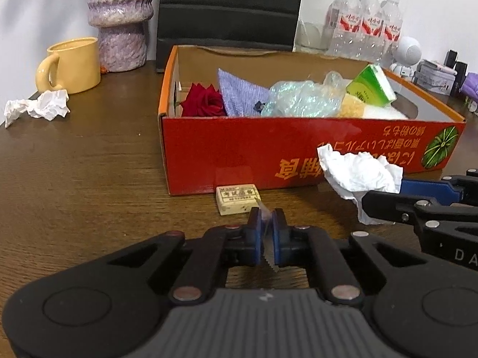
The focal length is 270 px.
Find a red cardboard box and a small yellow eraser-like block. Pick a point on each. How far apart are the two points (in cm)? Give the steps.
Red cardboard box: pixel (305, 152), depth ≈ 21.5 cm
Small yellow eraser-like block: pixel (238, 197), depth ≈ 20.3 cm
Difference in the image plane ≈ 6.3 cm
Depth difference = 21.5 - 20.3 = 1.2 cm
Total distance = √(difference in the image plane² + depth difference²) = √(6.3² + 1.2²) = 6.4 cm
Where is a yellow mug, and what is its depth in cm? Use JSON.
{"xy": [73, 70], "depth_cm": 33.5}
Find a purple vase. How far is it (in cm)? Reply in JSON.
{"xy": [122, 10], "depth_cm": 38.3}
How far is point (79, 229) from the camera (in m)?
0.161
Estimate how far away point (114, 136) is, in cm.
27.1
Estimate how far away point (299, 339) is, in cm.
4.4
